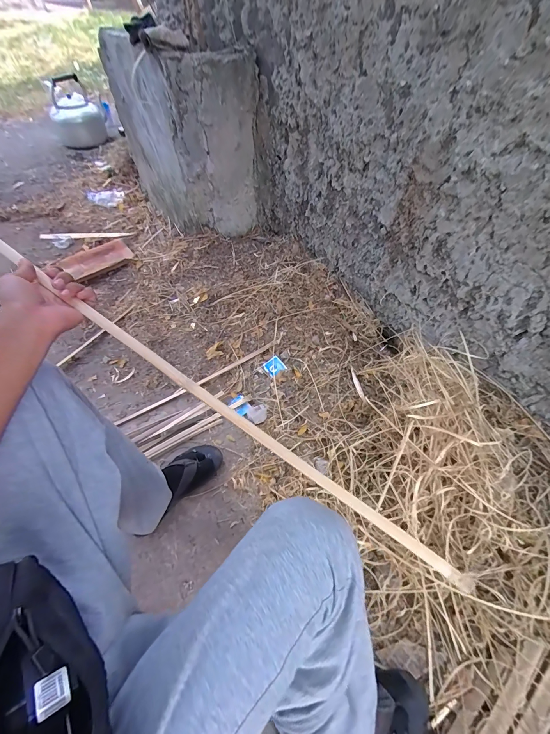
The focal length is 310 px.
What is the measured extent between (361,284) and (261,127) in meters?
0.647

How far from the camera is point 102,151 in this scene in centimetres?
196.3

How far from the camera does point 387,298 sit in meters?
1.027

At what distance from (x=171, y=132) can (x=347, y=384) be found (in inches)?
41.45

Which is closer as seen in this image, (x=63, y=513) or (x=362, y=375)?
(x=63, y=513)

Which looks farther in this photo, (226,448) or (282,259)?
(282,259)

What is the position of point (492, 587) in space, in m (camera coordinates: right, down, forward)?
(0.447, 0.454, 0.633)

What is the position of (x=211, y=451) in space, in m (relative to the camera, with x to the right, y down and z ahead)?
(-0.173, 0.229, 0.835)

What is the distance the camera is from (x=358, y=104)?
0.785 meters

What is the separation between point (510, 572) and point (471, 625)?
149mm

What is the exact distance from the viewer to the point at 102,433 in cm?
47.5

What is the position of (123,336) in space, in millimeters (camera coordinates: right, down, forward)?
(-212, -42, 429)

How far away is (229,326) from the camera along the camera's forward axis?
108.4 centimetres

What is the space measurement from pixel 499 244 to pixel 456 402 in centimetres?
38.0

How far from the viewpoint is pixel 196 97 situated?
3.111ft

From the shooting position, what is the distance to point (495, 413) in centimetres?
83.1

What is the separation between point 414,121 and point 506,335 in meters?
0.558

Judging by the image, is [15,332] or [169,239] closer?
[15,332]

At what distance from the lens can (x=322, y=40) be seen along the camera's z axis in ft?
2.565

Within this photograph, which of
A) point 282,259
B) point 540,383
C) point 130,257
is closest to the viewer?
point 540,383

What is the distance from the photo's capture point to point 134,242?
4.627 ft

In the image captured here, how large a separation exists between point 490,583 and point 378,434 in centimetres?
36.1

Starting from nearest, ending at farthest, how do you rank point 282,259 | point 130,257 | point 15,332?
point 15,332 < point 282,259 < point 130,257
